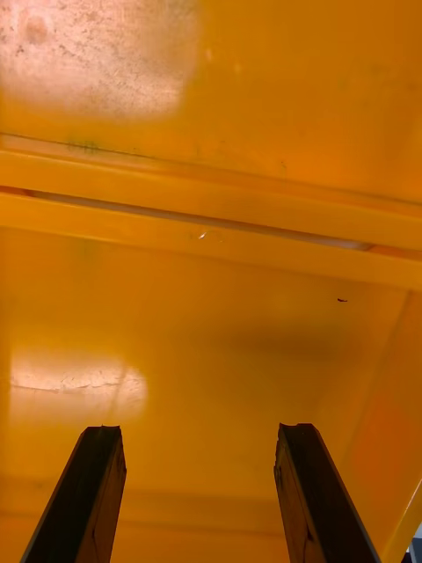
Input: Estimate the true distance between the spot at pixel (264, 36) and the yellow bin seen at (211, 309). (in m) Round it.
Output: The estimated distance from the yellow bin seen at (211, 309) to the spot at pixel (264, 36) is 0.16 m.
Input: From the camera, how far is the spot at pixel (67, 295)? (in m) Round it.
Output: Seen from the camera, the spot at pixel (67, 295) lies at a depth of 0.23 m.
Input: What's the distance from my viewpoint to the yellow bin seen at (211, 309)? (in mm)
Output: Seen from the camera, the yellow bin seen at (211, 309) lies at a depth of 237 mm.
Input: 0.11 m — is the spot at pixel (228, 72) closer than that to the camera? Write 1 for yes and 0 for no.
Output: 0
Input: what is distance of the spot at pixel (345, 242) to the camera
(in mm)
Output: From where the picture was taken, the spot at pixel (345, 242) is about 158 mm away.
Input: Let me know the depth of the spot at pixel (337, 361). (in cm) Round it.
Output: From where the picture was taken, the spot at pixel (337, 361) is about 25 cm away.
